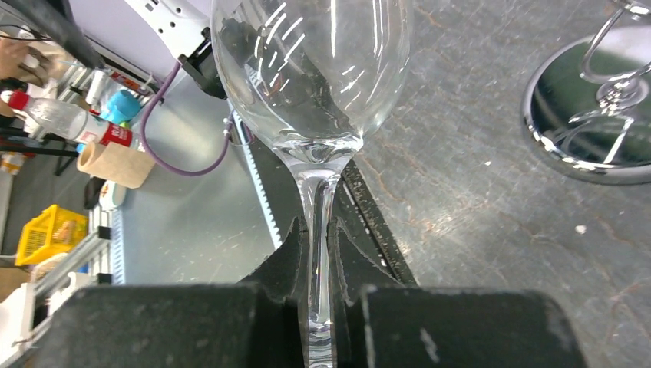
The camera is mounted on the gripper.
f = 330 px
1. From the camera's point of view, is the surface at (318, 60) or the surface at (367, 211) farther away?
The surface at (367, 211)
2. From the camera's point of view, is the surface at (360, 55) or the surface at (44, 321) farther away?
The surface at (44, 321)
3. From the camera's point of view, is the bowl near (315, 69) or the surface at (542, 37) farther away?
The surface at (542, 37)
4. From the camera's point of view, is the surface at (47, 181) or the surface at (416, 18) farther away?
The surface at (47, 181)
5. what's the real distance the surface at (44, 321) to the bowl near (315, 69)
86.0 cm
